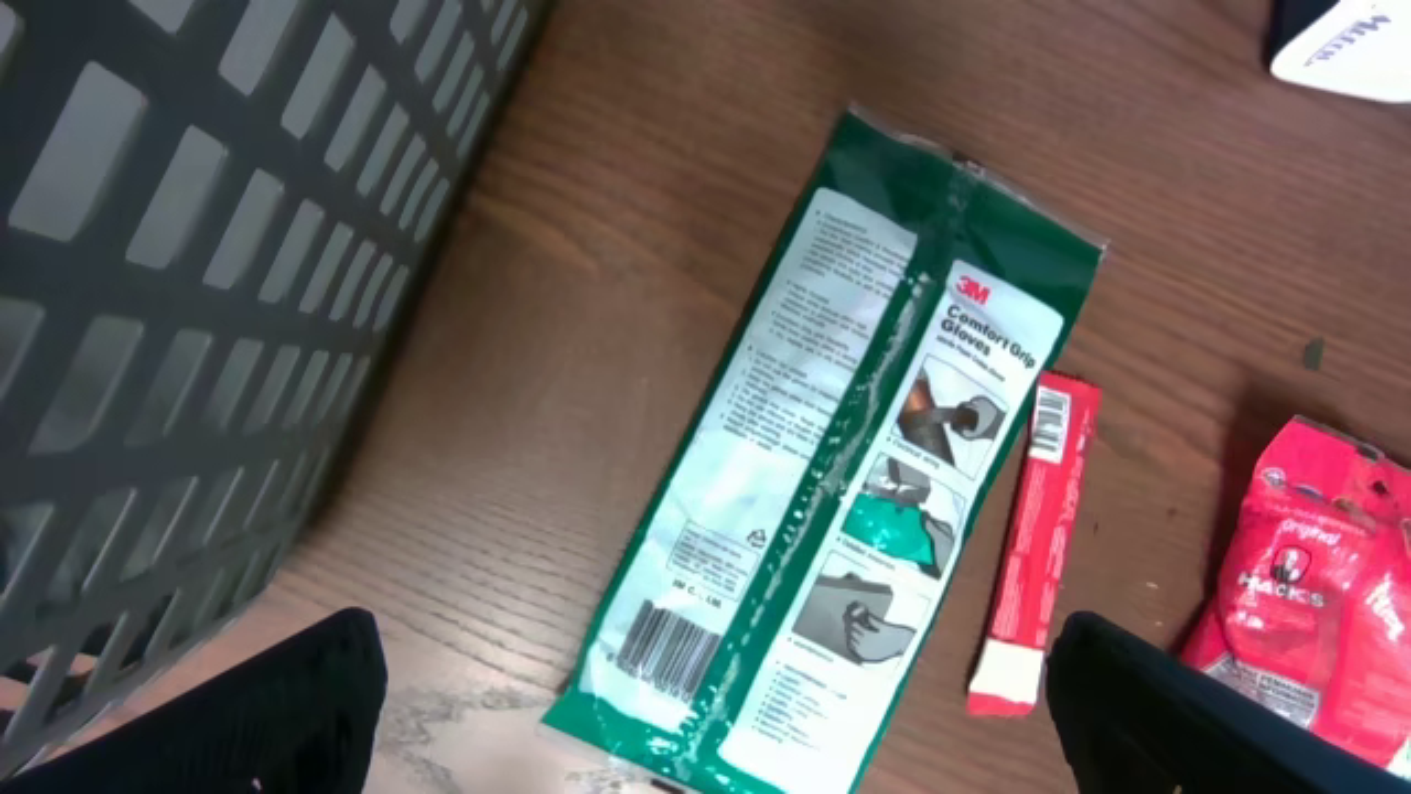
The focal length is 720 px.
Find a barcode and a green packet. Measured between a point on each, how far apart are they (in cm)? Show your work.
Barcode: at (669, 649), depth ≈ 30.1 cm
Green packet: at (761, 620), depth ≈ 30.5 cm
Gap across the image ≈ 4.1 cm
Depth gap = 30.5 - 30.1 = 0.4 cm
Distance = √(gap across the image² + depth gap²) = √(4.1² + 0.4²) = 4.1 cm
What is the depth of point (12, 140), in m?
0.09
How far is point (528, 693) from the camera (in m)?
0.31
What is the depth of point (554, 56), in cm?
32.2
